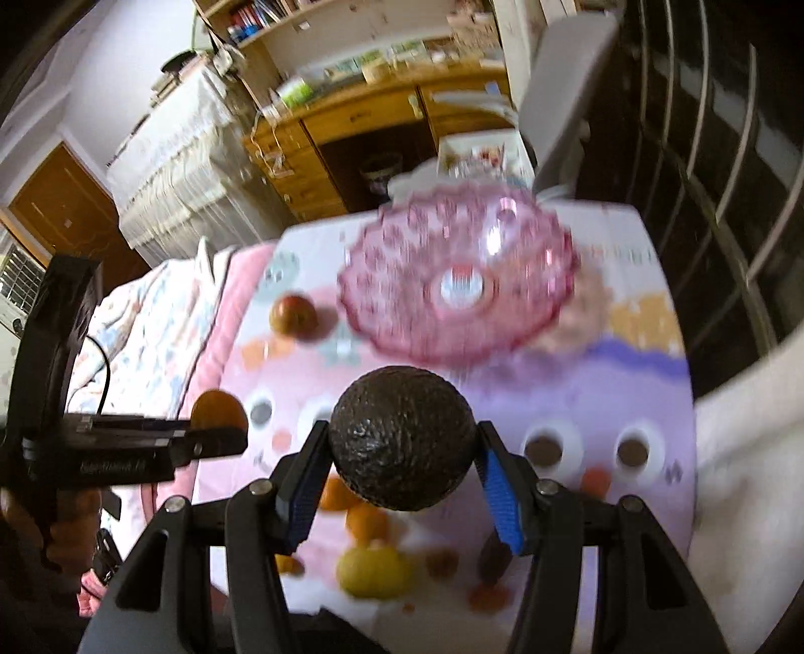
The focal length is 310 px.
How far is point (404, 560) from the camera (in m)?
0.227
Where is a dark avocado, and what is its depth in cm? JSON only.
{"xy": [403, 441], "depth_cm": 9.2}
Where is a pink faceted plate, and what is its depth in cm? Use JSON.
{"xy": [462, 273], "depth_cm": 39.6}
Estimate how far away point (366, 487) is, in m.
0.094
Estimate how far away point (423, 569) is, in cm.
25.1
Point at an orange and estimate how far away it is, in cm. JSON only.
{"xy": [216, 407], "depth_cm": 17.2}
